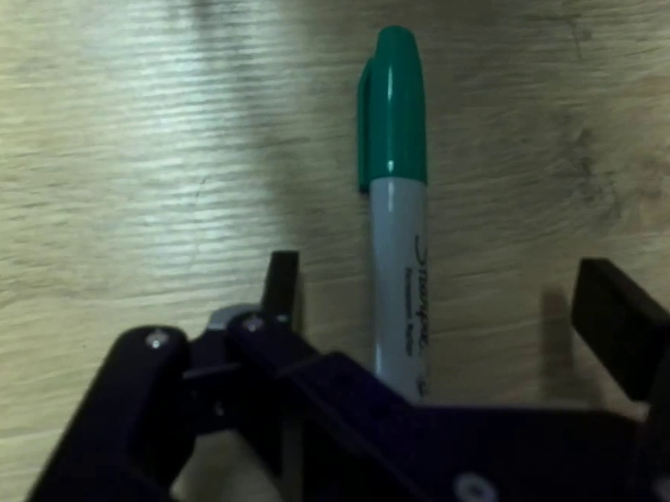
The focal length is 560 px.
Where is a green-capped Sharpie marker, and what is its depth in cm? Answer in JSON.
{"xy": [390, 88], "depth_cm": 17.5}
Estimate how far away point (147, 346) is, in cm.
10.8
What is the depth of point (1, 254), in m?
0.17
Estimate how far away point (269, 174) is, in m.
0.19
